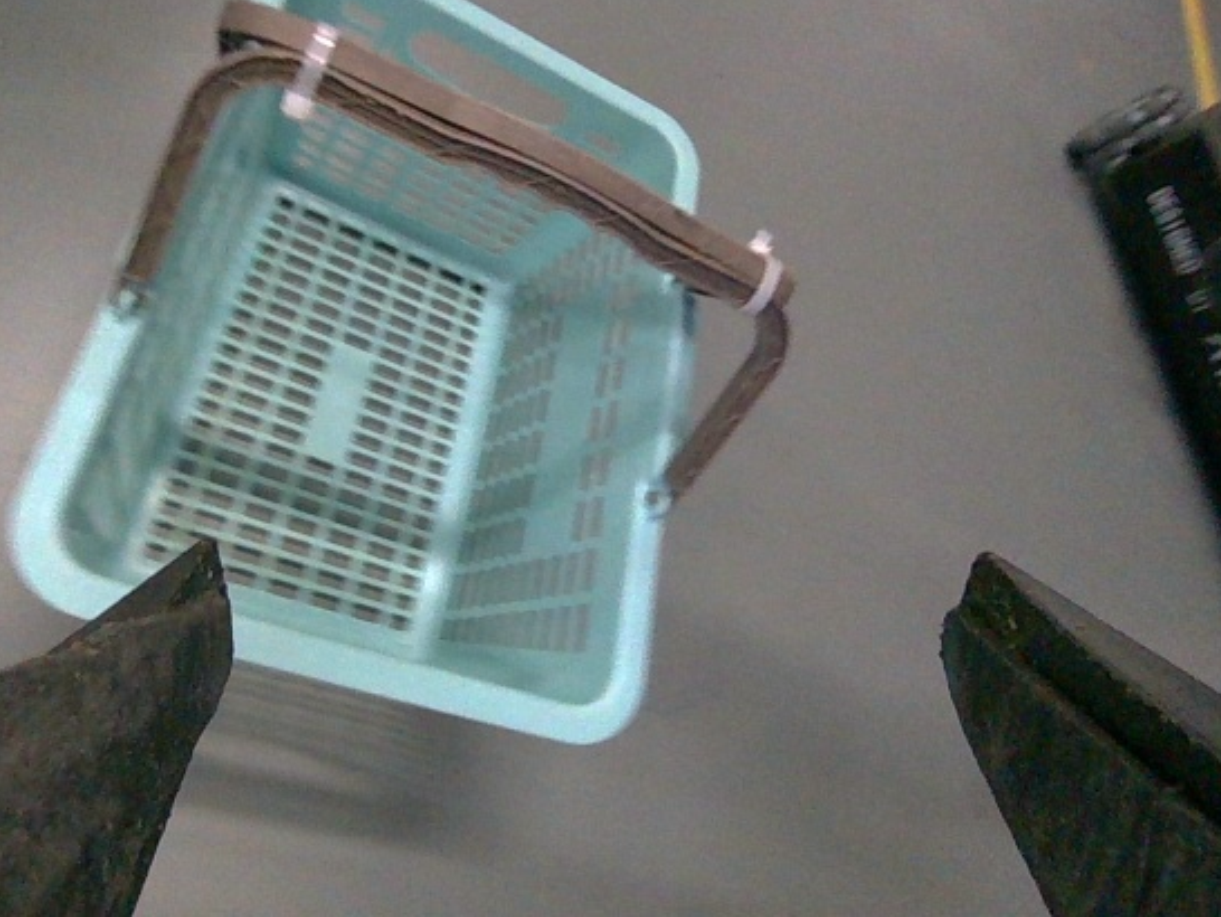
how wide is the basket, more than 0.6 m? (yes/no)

no

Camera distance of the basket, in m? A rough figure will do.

0.43 m

